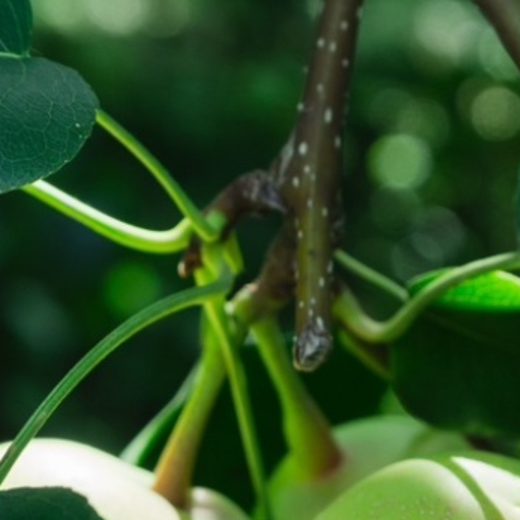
Can I get the width of the pear stem at (191, 426) (inches)?
Answer:
0.2 inches
please estimate depth for the green stem at (242, 409)
[inches]
Answer:
15.3 inches
For this image, determine the depth of the pear stem at (191, 426). [inches]
Answer:
15.1 inches
Tell me how far into the scene the dark green leaf at (474, 360) sits, measured from the camera. [inches]
Answer:
15.4 inches
